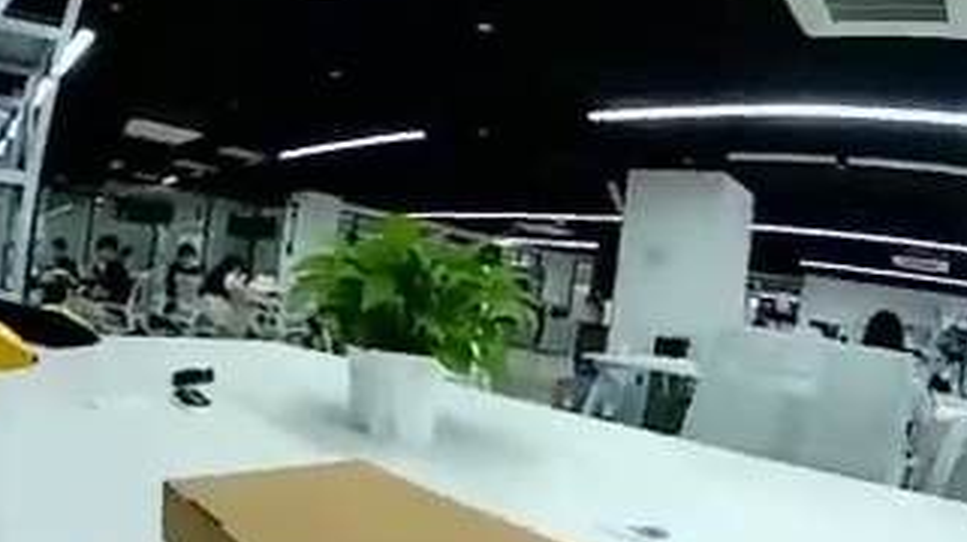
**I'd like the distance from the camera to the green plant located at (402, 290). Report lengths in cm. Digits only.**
88.9

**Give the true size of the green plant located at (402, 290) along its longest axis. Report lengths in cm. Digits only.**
37.9

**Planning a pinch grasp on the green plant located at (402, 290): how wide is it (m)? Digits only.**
0.175

